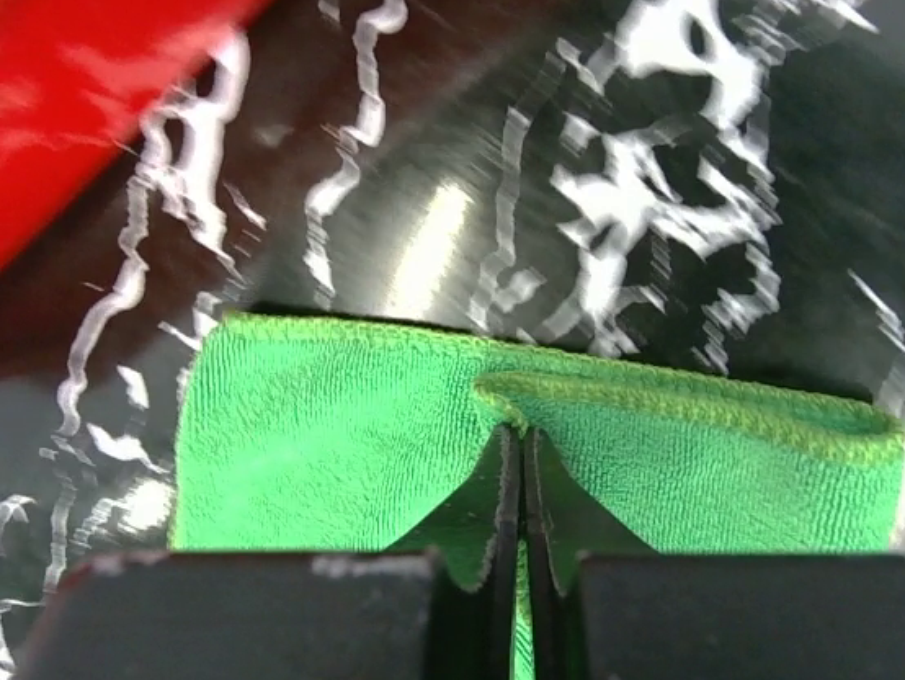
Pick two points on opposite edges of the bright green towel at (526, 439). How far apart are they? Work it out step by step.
True span: about 16.9 cm
Opposite edges: (179, 431), (901, 449)
Span in pixels = sqrt((901 - 179)^2 + (449 - 431)^2) = 722 px
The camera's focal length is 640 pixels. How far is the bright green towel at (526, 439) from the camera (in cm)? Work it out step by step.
Distance = focal length * true span / span in pixels = 640 * 16.9 / 722 = 15.0 cm
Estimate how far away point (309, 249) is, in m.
0.154
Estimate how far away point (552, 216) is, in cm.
14.1
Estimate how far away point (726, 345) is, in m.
0.140
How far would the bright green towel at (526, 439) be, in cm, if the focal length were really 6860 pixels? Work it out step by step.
Distance = focal length * true span / span in pixels = 6860 * 16.9 / 722 = 160.6 cm
